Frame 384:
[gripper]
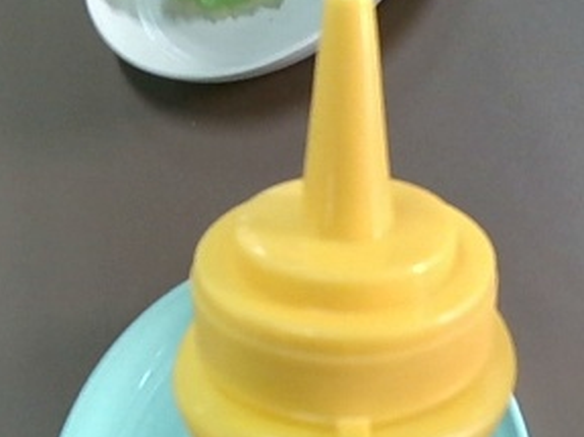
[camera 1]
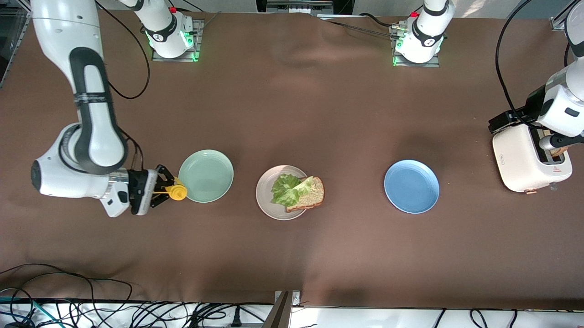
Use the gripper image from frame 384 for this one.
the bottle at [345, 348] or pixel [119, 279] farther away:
pixel [119, 279]
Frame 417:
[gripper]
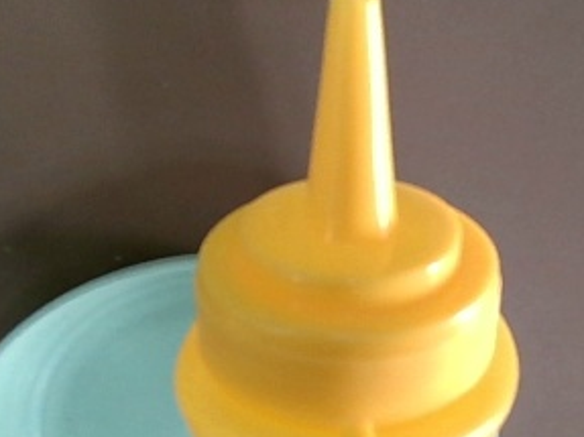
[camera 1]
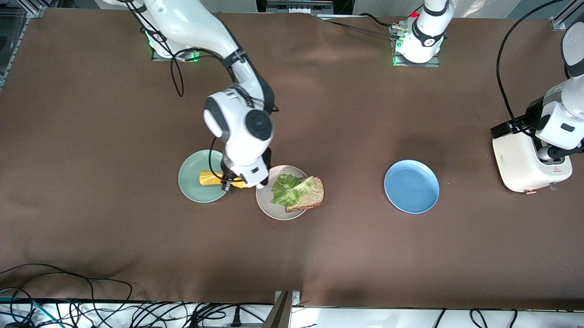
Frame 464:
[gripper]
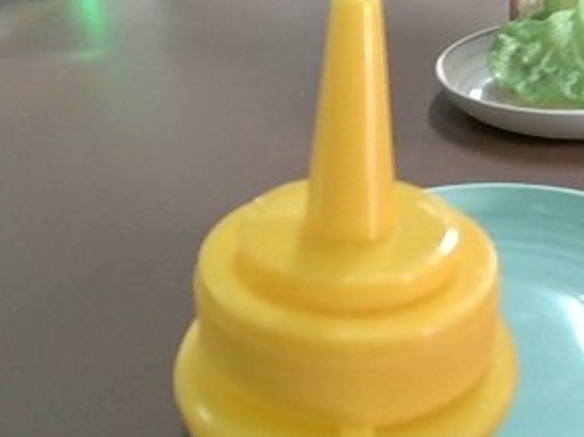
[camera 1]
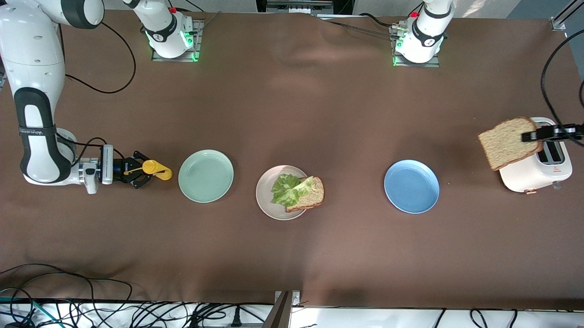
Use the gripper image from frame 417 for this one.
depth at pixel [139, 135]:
26.5 centimeters
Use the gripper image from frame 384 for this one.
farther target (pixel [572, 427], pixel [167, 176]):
pixel [167, 176]
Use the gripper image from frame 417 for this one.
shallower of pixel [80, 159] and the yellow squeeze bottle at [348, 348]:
the yellow squeeze bottle at [348, 348]
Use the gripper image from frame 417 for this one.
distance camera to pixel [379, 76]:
24.2 centimeters
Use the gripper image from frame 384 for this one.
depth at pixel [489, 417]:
8.6 centimeters
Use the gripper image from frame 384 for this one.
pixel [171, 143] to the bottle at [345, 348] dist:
33.1 centimeters
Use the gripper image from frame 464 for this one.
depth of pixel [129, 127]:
58.8 centimeters
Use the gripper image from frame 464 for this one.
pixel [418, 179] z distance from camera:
43.9 centimeters
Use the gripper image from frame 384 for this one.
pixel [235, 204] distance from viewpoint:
37.1 centimeters
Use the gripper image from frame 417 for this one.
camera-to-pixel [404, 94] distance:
25.8 centimeters
